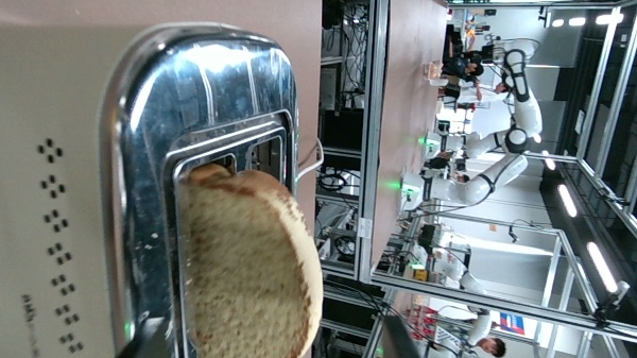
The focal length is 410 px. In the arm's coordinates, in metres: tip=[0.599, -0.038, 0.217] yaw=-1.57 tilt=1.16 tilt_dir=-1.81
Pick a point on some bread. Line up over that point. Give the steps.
Bread: at (250, 279)
Spot straight below the gripper: (192, 303)
Error right in the picture ~ 0.016 m
Error up in the picture ~ 0.008 m
Picture right, in the arm's axes = (cos(yaw), sin(yaw)) = (cos(-1.57), sin(-1.57)) = (0.001, -1.000)
Picture up, in the arm's axes = (-sin(yaw), cos(yaw)) = (1.000, 0.001)
Move = error right * picture right + error up * picture up = 0.016 * (0.001, -1.000) + 0.008 * (1.000, 0.001) = (0.008, -0.016) m
New position = tip + move = (0.599, -0.038) + (0.008, -0.016) = (0.607, -0.054) m
Length of the move = sqrt(0.008**2 + (-0.016)**2) = 0.018 m
Lined up already (within 0.02 m)? 0.018 < 0.02, so yes
